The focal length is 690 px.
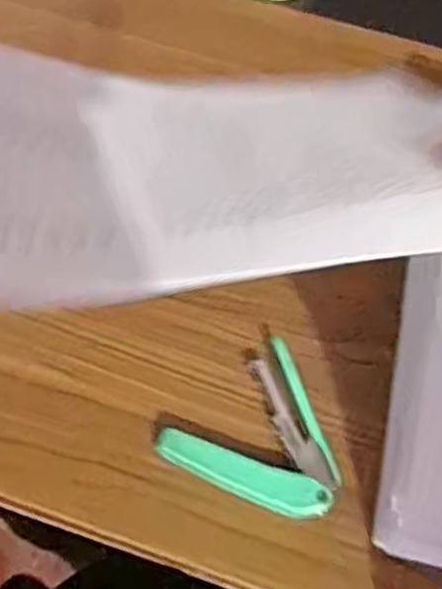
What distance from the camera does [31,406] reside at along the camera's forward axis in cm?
40.2

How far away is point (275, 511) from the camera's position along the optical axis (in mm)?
373

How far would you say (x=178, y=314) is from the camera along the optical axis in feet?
1.40

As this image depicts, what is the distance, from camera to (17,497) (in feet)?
1.26

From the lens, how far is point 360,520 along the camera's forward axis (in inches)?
14.93

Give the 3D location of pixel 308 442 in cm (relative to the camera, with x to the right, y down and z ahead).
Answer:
(4.7, 7.6, 38.1)

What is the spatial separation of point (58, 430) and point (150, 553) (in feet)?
0.26

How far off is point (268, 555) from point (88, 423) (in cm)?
11.7

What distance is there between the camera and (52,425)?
1.308ft

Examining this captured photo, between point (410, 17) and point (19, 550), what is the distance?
34.99 inches

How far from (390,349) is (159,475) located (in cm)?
15.5

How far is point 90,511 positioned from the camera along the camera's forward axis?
384 mm

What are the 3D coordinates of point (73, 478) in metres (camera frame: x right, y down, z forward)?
(-0.077, 0.094, 0.388)

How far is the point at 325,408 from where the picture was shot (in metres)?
0.41

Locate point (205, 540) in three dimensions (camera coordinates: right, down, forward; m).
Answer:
(-0.007, 0.123, 0.381)

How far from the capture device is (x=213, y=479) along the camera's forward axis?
37.7 centimetres
